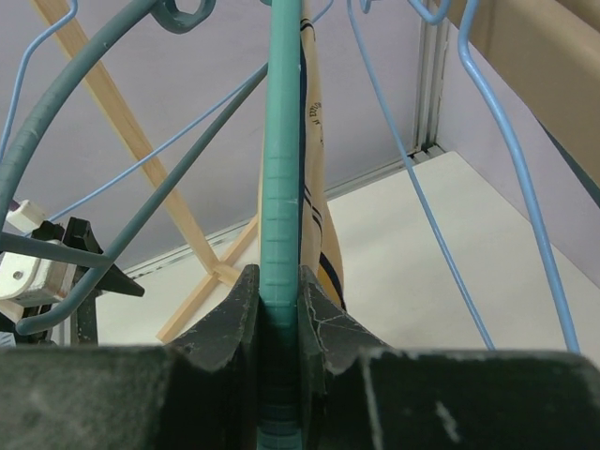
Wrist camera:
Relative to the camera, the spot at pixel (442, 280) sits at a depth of 602 millimeters.
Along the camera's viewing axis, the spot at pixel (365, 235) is 674 millimeters out.
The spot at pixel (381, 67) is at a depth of 670 millimeters.
